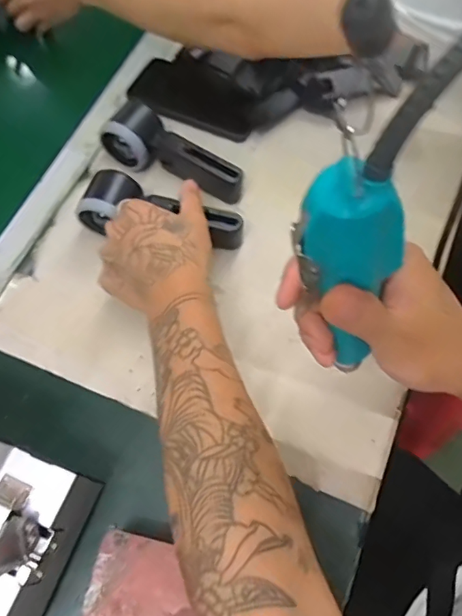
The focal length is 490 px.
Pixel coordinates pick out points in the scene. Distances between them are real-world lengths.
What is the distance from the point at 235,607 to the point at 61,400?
286mm

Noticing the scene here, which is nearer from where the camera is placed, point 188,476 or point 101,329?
point 188,476

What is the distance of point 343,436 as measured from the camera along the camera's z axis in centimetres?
43.9

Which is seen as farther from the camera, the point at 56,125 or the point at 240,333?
the point at 56,125

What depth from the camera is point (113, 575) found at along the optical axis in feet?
1.200

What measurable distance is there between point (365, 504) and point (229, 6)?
1.610 feet

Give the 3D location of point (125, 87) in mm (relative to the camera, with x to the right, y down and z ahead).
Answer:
(-130, -273, 609)

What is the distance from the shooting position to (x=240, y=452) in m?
0.293

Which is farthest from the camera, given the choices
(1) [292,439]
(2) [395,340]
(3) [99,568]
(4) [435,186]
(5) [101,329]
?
(4) [435,186]

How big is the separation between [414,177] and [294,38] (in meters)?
0.206

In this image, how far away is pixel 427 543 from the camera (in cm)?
59.4

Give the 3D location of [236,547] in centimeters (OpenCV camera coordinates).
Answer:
(0.3, 12.1, 25.0)

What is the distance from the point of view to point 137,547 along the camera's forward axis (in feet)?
1.226

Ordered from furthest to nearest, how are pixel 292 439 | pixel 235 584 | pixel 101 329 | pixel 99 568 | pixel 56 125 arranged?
pixel 56 125 → pixel 101 329 → pixel 292 439 → pixel 99 568 → pixel 235 584

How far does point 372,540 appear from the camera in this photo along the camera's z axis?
0.607 meters

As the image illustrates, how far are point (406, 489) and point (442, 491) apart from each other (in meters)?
0.041

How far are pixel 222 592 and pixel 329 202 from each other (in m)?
0.190

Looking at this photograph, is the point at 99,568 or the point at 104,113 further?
the point at 104,113

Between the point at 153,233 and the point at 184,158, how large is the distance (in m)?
0.149

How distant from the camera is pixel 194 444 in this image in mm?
297

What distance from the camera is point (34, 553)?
0.342 meters

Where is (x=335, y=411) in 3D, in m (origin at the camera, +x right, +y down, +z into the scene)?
(0.095, 0.094, 0.448)

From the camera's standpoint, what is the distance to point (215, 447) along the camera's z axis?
29.3 centimetres
